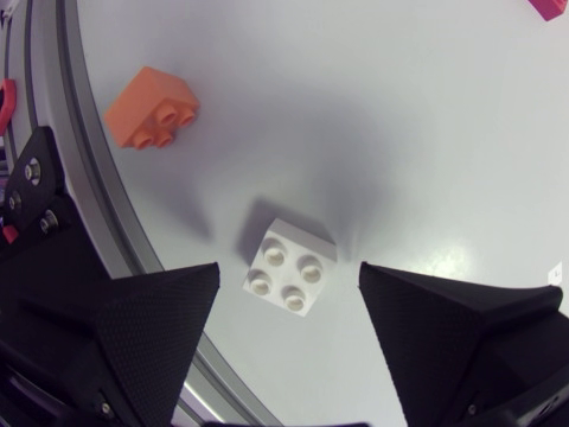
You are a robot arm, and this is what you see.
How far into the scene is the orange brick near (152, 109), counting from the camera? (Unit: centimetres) The range from the camera to the orange brick near (152, 109) is 9.0 centimetres.
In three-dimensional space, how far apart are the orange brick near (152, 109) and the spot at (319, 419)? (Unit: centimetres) The straight-line distance between the orange brick near (152, 109) and the spot at (319, 419) is 22.4 centimetres.
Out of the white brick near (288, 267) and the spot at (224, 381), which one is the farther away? Between the white brick near (288, 267) and the spot at (224, 381), the object deeper in the scene is the spot at (224, 381).
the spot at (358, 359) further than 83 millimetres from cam yes
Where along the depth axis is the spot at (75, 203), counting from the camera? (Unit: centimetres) The spot at (75, 203) lies at roughly 10.0 centimetres from the camera.
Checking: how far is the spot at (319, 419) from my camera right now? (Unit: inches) Measured from the camera, the spot at (319, 419) is 6.4 inches away.
